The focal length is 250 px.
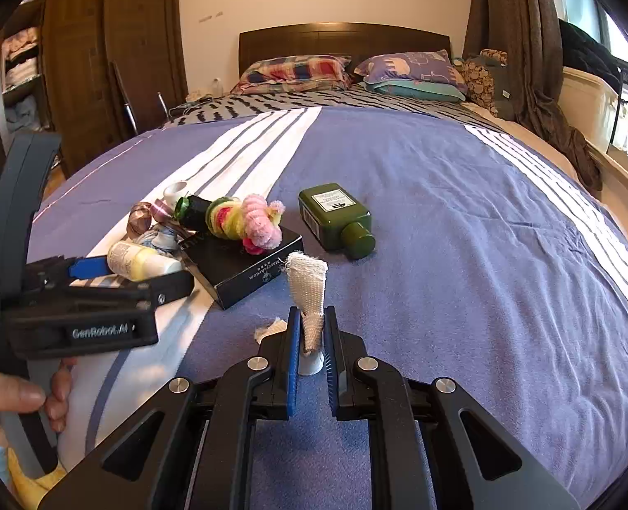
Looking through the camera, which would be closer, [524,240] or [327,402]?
[327,402]

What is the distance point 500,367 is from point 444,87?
59.13 inches

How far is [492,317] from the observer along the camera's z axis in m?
0.131

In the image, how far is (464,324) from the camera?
0.131 m

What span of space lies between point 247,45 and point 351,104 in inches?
48.82

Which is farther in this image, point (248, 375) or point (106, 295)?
point (106, 295)

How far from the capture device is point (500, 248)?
191mm

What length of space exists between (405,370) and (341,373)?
0.062 m

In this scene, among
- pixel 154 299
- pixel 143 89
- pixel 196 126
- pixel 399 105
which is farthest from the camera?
pixel 143 89

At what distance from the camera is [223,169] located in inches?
13.43

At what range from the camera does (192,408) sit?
5.5cm

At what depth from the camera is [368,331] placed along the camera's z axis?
134 millimetres

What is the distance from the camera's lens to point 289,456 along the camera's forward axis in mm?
86

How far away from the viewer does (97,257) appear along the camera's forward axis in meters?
0.155

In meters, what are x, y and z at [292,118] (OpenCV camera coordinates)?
(-0.054, -0.350, 0.584)

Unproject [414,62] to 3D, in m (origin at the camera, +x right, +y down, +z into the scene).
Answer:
(0.568, -1.077, 1.039)

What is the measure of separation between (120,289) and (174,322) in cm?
5.3
